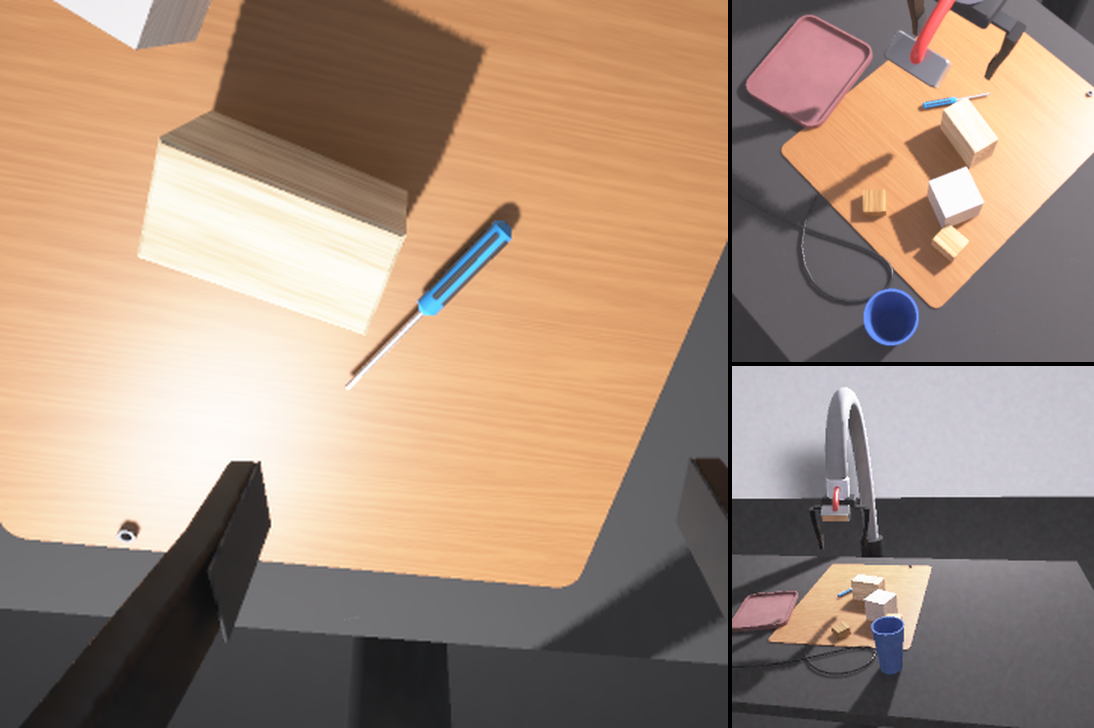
Camera-wise, the screwdriver seen at (450, 284) or the block seen at (272, 221), which is closer? Answer in a sentence.
Answer:
Between the screwdriver seen at (450, 284) and the block seen at (272, 221), the one closer to the camera is the block.
the depth at the surface at (273, 660)? I need it in centimetres. Answer in a sentence.
Answer:
Relative to the camera, the surface at (273, 660) sits at a depth of 185.2 cm.
Depth estimate for the surface at (61, 280), please. I need it in centimetres. Answer in a sentence.
Answer:
The image puts the surface at (61, 280) at a depth of 29.7 cm.
